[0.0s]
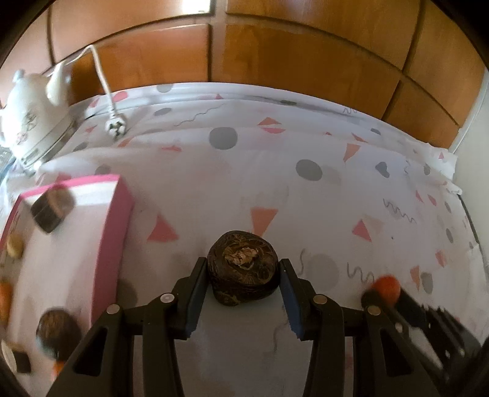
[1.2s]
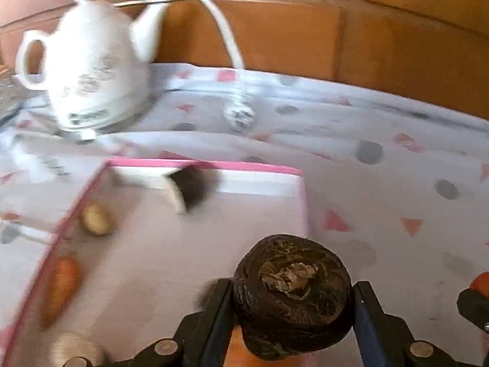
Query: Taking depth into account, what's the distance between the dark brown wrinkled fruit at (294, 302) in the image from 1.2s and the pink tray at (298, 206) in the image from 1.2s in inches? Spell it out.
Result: six inches
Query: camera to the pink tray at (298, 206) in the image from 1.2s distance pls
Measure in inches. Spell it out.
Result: nine inches
